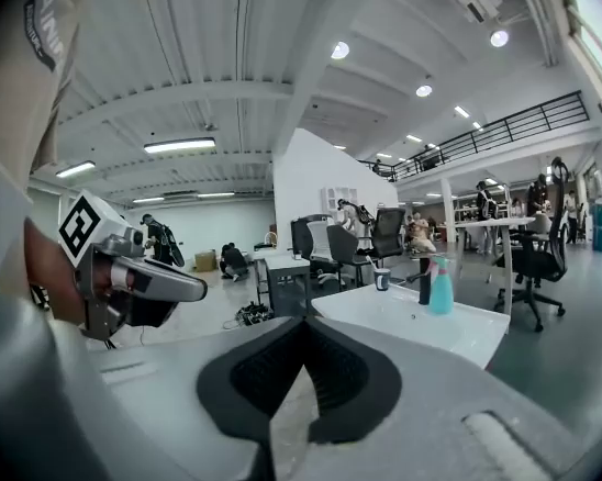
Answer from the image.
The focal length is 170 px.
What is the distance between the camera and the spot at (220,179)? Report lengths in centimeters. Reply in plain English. The spot at (220,179) lies at roughly 451.8 cm from the camera.
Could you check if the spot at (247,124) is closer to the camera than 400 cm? Yes.
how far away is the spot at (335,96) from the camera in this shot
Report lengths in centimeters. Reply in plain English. The depth of the spot at (335,96) is 479.2 cm.
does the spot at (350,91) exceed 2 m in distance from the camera Yes.
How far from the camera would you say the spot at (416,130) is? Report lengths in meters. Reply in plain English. The distance from the camera to the spot at (416,130) is 5.351 m.
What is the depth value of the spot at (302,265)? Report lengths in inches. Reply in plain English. The z-distance from the camera to the spot at (302,265) is 61.6 in.
